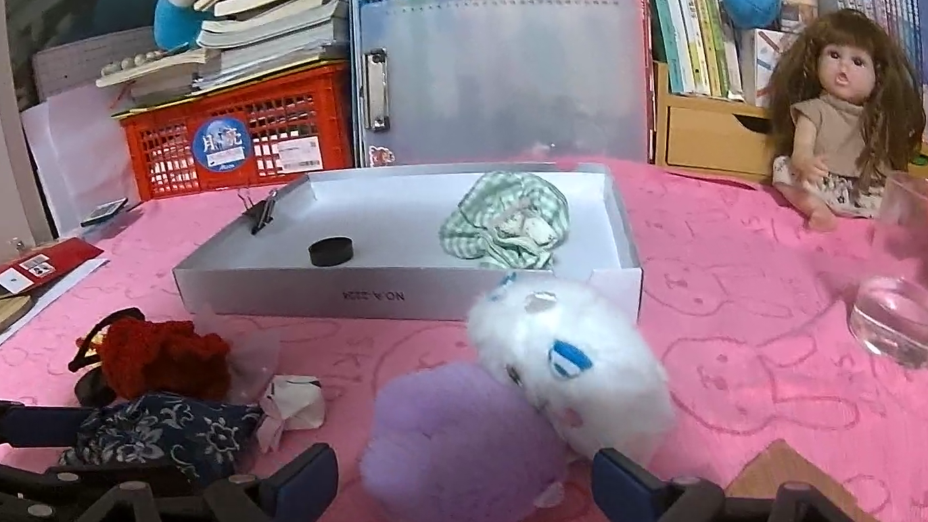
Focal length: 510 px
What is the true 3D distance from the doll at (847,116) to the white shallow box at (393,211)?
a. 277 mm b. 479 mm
b. 479 mm

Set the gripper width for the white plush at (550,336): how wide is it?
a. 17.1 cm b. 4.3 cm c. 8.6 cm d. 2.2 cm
b. 4.3 cm

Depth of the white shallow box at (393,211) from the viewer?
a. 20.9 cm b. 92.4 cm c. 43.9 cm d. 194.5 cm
c. 43.9 cm

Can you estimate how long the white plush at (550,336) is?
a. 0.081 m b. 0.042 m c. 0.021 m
a. 0.081 m

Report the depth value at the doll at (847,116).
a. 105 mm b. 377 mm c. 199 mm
b. 377 mm

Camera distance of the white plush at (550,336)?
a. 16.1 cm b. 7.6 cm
a. 16.1 cm

